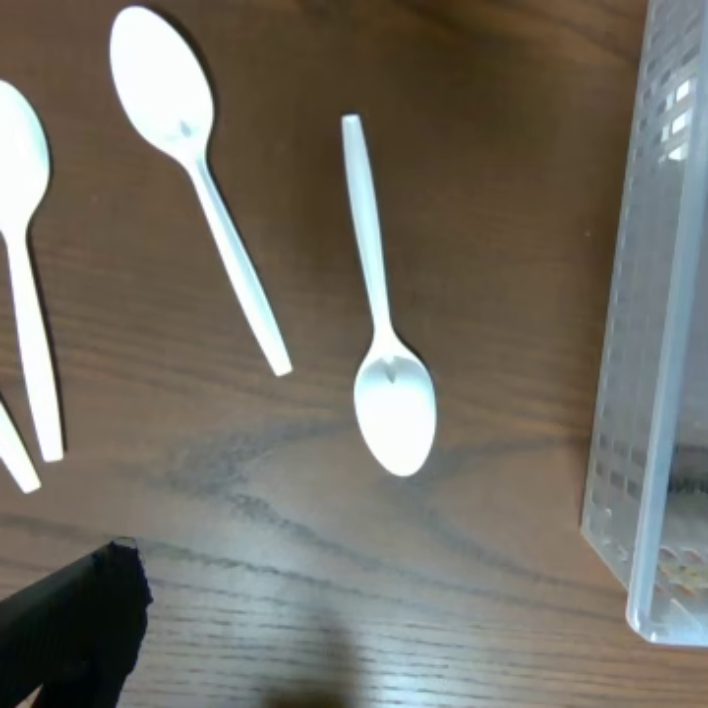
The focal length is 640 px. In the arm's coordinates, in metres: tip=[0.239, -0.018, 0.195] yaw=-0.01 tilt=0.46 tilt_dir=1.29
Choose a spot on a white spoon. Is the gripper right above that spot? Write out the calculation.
White spoon: pixel (392, 380)
Spot straight below the gripper: (361, 422)
Gap right in the image ≈ 0.015 m
Gap up in the image ≈ 0.019 m
Image right, in the arm's axes = (cos(yaw), sin(yaw)) = (cos(-0.01), sin(-0.01)) = (1.000, -0.010)
Image up, in the arm's axes = (-sin(yaw), cos(yaw)) = (0.010, 1.000)
Move = gap right * image right + gap up * image up = 0.015 * (1.000, -0.010) + 0.019 * (0.010, 1.000) = (0.015, 0.019) m
Target = tip + move = (0.239, -0.018) + (0.015, 0.019) = (0.254, 0.001) m
Distance to move = sqrt(0.015^2 + 0.019^2) = 0.024 m
Lined up (within 0.02 m)? 0.024 >= 0.02, so no
